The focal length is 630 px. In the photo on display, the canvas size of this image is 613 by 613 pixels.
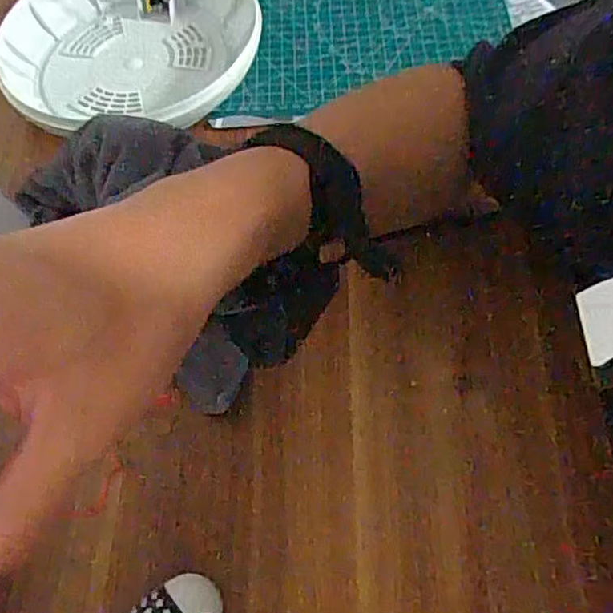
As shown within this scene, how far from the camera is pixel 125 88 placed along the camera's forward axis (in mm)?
478

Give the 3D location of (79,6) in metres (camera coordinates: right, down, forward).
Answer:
(-0.196, -0.258, 0.521)

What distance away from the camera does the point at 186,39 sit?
0.503 metres

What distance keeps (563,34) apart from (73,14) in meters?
0.395

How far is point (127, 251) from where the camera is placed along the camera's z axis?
175mm

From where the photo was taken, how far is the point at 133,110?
0.472 m

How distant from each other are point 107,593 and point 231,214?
214 mm

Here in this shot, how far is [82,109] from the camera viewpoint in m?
0.467

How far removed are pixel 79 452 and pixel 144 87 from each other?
38.3cm

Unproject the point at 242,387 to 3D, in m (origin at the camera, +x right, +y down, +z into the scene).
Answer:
(-0.038, 0.045, 0.350)

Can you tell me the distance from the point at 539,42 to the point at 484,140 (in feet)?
0.161

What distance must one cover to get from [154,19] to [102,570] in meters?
0.430

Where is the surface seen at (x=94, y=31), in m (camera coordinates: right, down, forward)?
(-0.180, -0.231, 0.512)

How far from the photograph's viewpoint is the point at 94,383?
0.548ft

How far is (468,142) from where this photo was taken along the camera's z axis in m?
0.347

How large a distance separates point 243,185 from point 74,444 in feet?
0.365

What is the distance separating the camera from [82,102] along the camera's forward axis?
47.1 centimetres

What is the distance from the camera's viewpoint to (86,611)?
0.303 m
